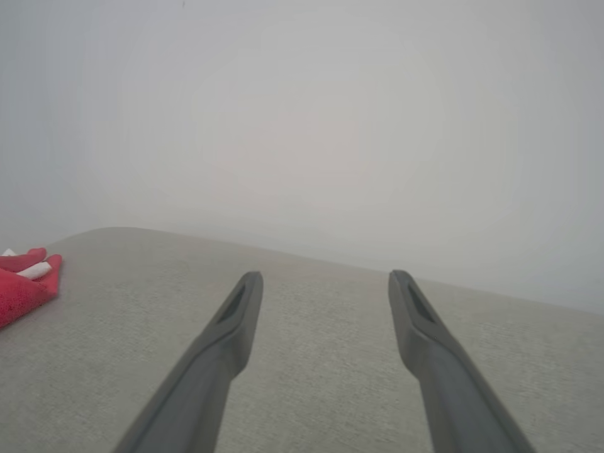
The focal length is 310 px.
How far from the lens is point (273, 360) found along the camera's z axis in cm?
27.5

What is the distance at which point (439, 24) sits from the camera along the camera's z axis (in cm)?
37.9

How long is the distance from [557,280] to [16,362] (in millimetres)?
679

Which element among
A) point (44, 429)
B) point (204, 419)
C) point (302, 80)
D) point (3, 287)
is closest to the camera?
point (204, 419)

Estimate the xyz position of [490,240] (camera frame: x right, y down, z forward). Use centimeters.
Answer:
(28.7, 2.2, 45.9)

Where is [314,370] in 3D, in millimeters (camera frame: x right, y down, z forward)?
(11, 122, 264)

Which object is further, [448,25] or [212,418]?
[448,25]

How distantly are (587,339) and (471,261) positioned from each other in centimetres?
21.0

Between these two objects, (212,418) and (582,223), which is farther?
(582,223)

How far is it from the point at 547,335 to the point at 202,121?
57.9 centimetres

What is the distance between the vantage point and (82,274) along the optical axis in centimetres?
43.8

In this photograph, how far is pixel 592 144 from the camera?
366 mm

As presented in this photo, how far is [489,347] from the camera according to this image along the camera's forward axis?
0.28m

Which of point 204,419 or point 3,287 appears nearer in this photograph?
point 204,419

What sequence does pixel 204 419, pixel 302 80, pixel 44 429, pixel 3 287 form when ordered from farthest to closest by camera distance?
pixel 302 80, pixel 3 287, pixel 44 429, pixel 204 419

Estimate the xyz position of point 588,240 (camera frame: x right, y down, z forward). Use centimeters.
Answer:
(40.4, 1.9, 40.9)

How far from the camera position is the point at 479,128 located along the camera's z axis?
40.6 cm

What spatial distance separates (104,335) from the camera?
0.32 meters

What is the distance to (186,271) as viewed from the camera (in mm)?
425

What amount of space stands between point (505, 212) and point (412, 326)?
1.466 feet

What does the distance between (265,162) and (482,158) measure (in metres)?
0.34

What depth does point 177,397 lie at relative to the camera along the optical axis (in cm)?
6.6

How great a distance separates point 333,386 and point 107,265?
37.7cm
